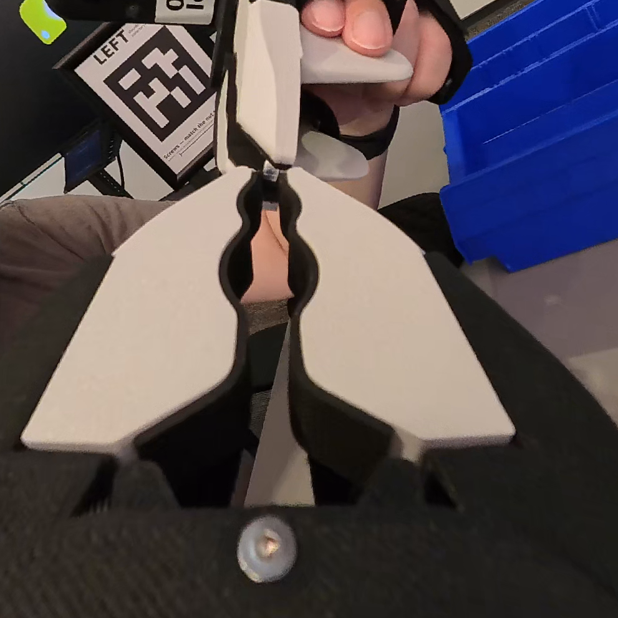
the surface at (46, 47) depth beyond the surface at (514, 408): 1.31 m
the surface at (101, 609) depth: 0.05 m
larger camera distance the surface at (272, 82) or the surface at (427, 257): The surface at (272, 82)
